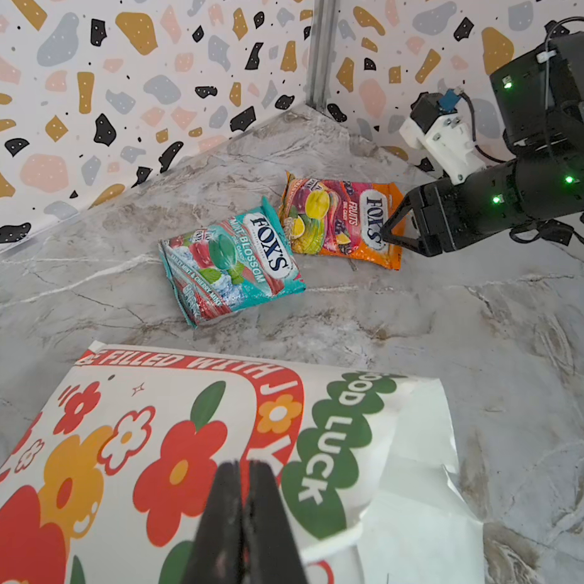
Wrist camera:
**Question:** Suppose wrapping paper unrolled sideways across the frame reached the orange packet at 330,212 first and the teal packet at 230,265 second. Which edge, right or left, did it start at?
(A) right (B) left
**Answer:** A

**Question:** Dragging a cursor across the photo from the left edge to the right edge, which would it pass first, the orange packet at 330,212 or the teal packet at 230,265?
(A) the teal packet (B) the orange packet
**Answer:** A

